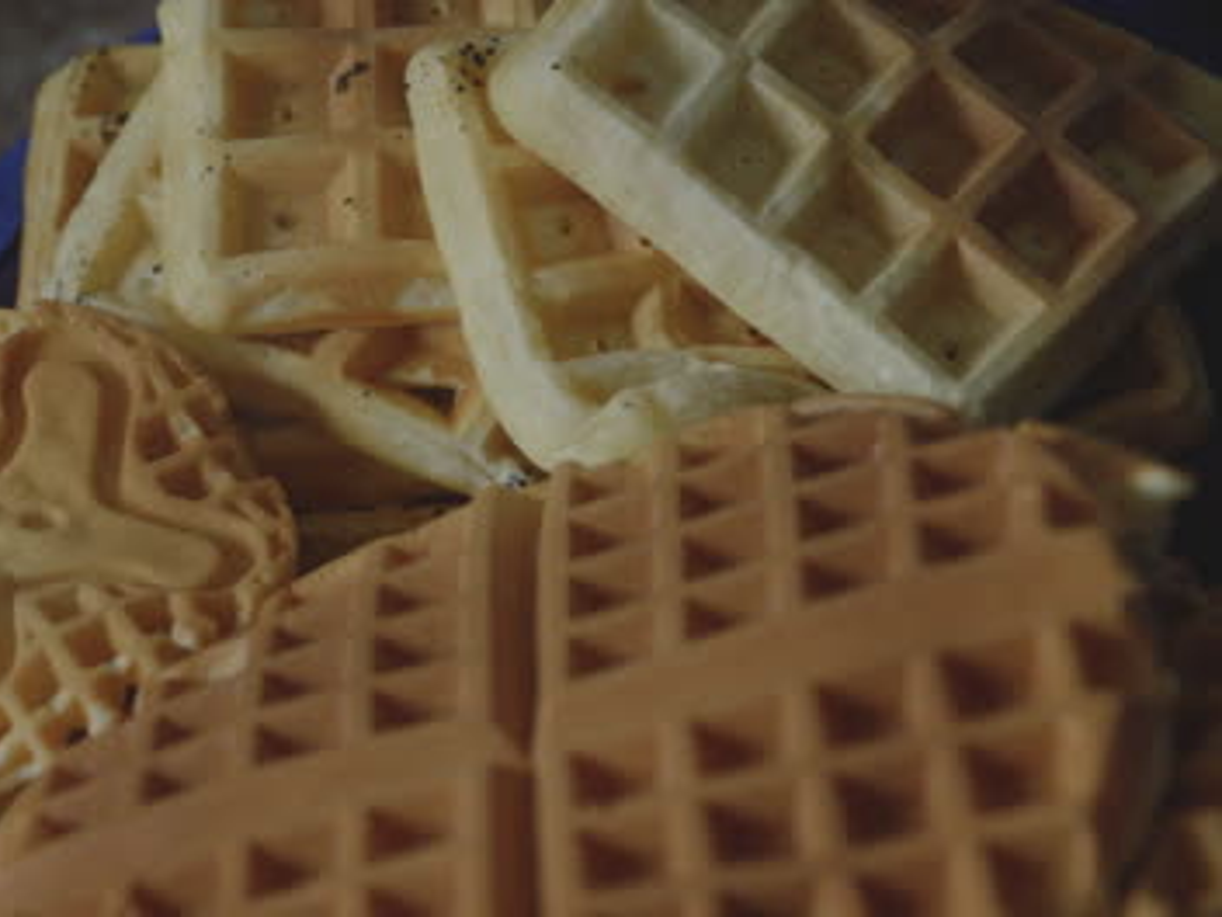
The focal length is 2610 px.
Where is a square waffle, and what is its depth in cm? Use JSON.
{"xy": [286, 369], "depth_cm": 45.3}
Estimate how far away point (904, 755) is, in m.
0.34
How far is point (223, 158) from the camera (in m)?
0.46
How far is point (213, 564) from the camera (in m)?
0.41
